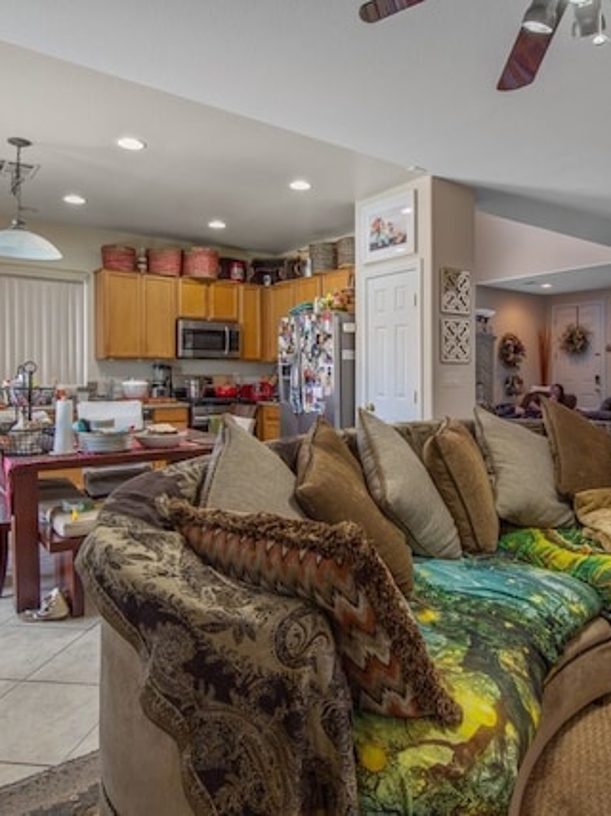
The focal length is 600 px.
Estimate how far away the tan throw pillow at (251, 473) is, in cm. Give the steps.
Edges: (203, 478), (295, 478)
Physical span: about 26.0 cm
Span in pixels = 295 - 203 = 92 px
Distance = focal length * physical span / span in pixels = 600 * 26.0 / 92 = 169.6 cm
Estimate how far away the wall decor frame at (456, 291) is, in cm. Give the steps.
Edges: (456, 268), (456, 314)
Physical span: about 35.1 cm
Span in pixels = 314 - 268 = 46 px
Distance = focal length * physical span / span in pixels = 600 * 35.1 / 46 = 457.8 cm
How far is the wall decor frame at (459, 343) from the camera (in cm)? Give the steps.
Edges: (456, 316), (456, 364)
Physical span: about 36.7 cm
Span in pixels = 364 - 316 = 48 px
Distance = focal length * physical span / span in pixels = 600 * 36.7 / 48 = 458.8 cm
